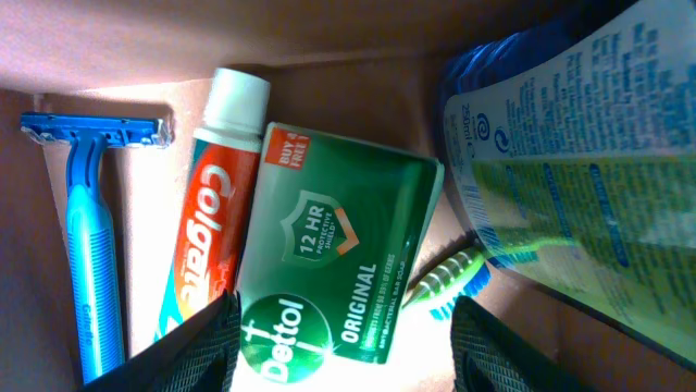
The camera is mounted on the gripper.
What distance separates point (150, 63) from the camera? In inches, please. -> 4 in.
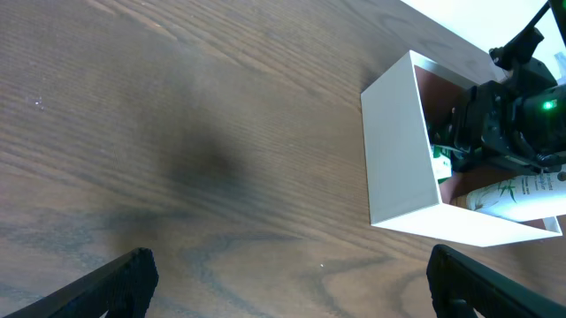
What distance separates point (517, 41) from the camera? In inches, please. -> 11 in.
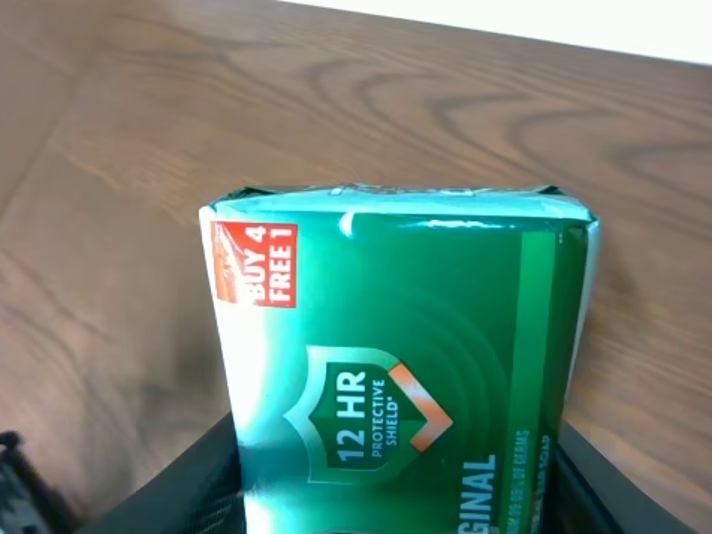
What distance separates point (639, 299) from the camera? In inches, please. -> 15 in.
